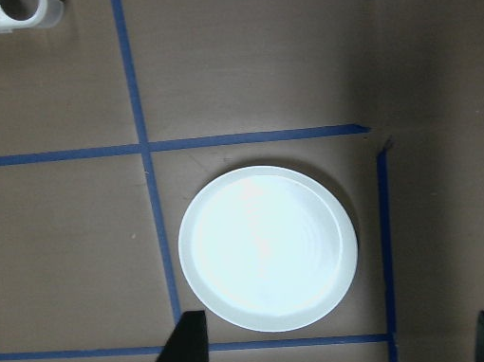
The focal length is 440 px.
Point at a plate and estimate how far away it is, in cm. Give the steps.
Location: (269, 240)
Endpoints: (178, 248), (357, 248)
Apparent span = 357 - 178 = 179 px
Physical span: about 18.7 cm
Distance = focal length * physical span / apparent span = 440 * 18.7 / 179 = 46.0 cm
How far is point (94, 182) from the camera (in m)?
0.461
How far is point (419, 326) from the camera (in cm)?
48.4
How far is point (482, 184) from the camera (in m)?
0.440
